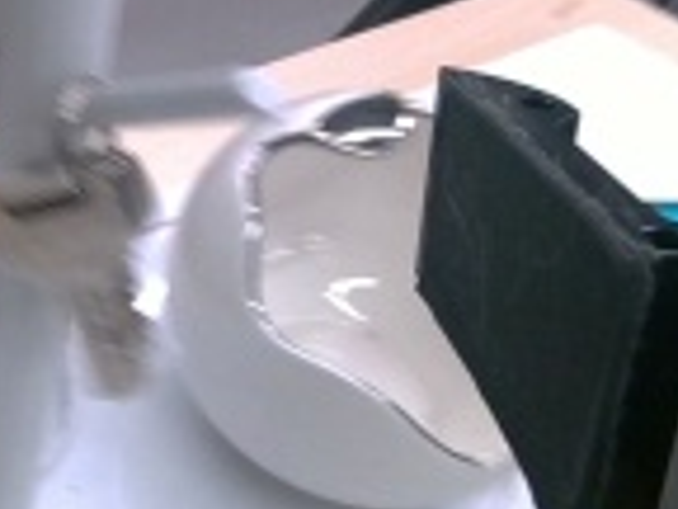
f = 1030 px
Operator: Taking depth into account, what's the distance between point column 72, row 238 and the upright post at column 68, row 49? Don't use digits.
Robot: thirty-seven millimetres
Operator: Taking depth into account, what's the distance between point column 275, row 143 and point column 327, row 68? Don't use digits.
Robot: two hundred ninety-five millimetres
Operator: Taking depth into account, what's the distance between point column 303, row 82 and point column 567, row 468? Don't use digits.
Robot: five hundred four millimetres
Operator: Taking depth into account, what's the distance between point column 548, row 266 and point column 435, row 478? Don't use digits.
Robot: two hundred twenty-five millimetres
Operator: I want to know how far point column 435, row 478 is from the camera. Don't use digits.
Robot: three hundred nine millimetres
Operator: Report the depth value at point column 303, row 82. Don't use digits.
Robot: five hundred eighty-one millimetres
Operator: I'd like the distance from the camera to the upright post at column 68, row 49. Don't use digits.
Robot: one hundred sixty-seven millimetres
